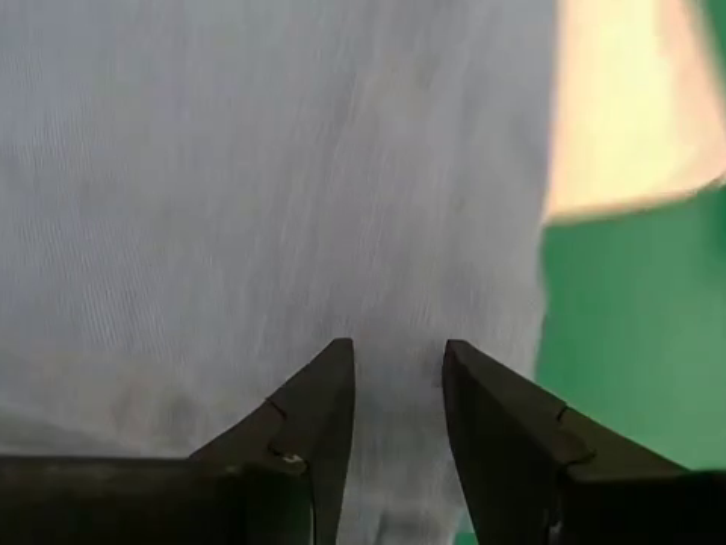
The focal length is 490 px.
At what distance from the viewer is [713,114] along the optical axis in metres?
0.179

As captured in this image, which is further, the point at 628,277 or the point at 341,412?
the point at 628,277

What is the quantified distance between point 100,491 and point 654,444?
0.166 m

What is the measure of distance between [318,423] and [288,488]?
1.9 cm

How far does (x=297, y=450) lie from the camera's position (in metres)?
0.060

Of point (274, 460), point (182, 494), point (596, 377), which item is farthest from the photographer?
point (596, 377)

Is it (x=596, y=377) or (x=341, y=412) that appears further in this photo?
(x=596, y=377)

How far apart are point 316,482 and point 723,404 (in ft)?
0.514

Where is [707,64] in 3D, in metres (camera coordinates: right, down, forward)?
(0.125, -0.075, 0.183)

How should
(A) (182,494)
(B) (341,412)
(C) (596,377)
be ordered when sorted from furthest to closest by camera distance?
(C) (596,377) > (B) (341,412) > (A) (182,494)

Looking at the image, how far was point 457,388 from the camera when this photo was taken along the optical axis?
93 mm

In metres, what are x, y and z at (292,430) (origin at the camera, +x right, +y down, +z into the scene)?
(-0.009, 0.021, 0.065)

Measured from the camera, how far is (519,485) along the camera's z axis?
0.068 m

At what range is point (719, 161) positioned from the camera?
0.176 m

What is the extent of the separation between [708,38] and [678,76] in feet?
0.070

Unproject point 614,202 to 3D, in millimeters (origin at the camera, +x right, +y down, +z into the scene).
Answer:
(84, -23, 167)

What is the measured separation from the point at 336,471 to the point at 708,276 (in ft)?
0.501

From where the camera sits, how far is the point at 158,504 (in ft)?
0.114

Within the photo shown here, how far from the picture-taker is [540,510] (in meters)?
0.062

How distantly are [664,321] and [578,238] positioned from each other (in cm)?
3.9

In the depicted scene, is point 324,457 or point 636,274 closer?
point 324,457

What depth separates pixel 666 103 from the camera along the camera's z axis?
0.178 m

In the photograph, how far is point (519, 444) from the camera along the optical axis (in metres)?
0.067
